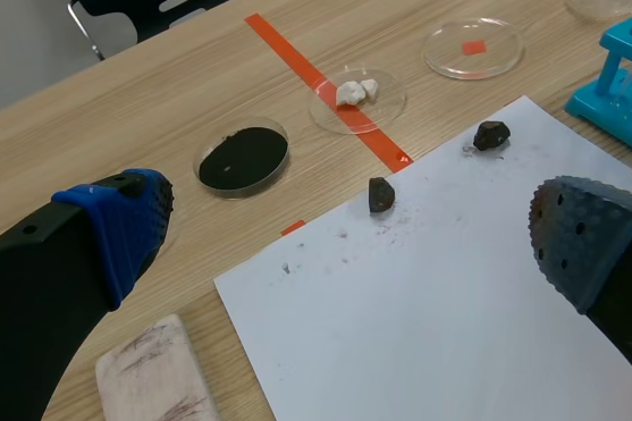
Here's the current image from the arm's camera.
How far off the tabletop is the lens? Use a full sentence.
The lens's height over the tabletop is 27.7 centimetres.
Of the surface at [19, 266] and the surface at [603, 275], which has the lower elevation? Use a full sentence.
Of the surface at [19, 266] and the surface at [603, 275], the surface at [603, 275] is lower.
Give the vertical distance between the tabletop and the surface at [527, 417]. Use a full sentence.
The surface at [527, 417] is 0.0 centimetres above the tabletop.
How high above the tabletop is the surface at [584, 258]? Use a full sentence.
Measured up from the tabletop, the surface at [584, 258] is at 18.6 centimetres.
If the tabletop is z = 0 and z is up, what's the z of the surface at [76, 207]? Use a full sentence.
Relative to the tabletop, the height of the surface at [76, 207] is 21.6 centimetres.
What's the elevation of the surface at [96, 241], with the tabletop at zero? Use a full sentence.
Relative to the tabletop, the height of the surface at [96, 241] is 20.8 centimetres.
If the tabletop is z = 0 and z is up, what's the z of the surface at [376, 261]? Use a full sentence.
Relative to the tabletop, the height of the surface at [376, 261] is 0.0 centimetres.
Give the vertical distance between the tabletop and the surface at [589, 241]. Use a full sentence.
Relative to the tabletop, the height of the surface at [589, 241] is 19.0 centimetres.
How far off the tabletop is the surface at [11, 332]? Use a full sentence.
The surface at [11, 332] is 22.0 centimetres above the tabletop.
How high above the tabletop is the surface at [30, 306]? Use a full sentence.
Relative to the tabletop, the height of the surface at [30, 306] is 21.8 centimetres.
